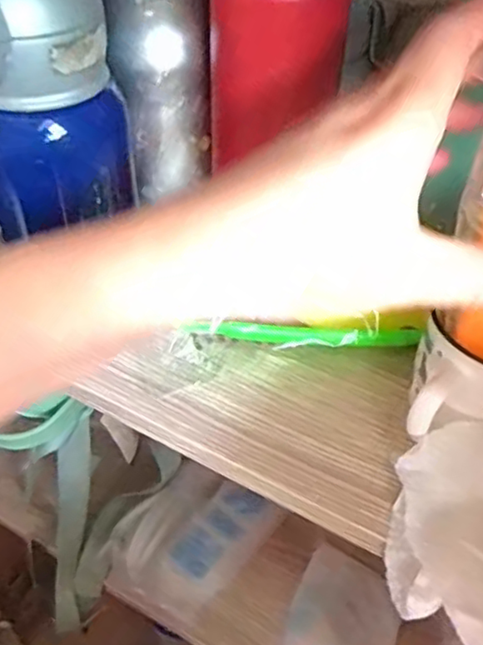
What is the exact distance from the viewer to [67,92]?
28.0 centimetres

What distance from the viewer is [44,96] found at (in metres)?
0.28

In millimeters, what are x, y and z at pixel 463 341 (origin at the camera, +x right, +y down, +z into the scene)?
(94, 8, 268)

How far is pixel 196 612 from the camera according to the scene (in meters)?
0.49

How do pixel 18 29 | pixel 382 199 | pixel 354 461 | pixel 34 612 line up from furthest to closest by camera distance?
pixel 34 612 → pixel 354 461 → pixel 18 29 → pixel 382 199

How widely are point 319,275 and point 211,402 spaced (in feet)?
0.47

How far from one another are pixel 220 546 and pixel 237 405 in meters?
0.24

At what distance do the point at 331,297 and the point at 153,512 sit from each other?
1.216ft

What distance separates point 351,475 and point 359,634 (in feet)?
0.79

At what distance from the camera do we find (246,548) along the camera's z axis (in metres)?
0.52

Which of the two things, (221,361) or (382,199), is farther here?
(221,361)

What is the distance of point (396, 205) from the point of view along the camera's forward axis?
0.624 ft

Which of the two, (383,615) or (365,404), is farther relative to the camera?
(383,615)

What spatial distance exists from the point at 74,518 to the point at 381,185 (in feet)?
1.37

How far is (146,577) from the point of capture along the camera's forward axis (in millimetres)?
494

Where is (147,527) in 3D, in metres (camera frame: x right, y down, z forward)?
(-0.075, 0.166, 0.505)

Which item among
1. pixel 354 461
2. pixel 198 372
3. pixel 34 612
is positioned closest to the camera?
pixel 354 461

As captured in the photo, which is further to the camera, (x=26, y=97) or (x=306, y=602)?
(x=306, y=602)

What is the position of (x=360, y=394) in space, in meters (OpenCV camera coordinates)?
(0.063, 0.038, 0.333)

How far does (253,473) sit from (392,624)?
0.26 meters

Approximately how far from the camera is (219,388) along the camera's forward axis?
0.33 metres

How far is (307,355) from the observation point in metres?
0.35

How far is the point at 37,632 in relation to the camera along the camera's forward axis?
2.283 ft
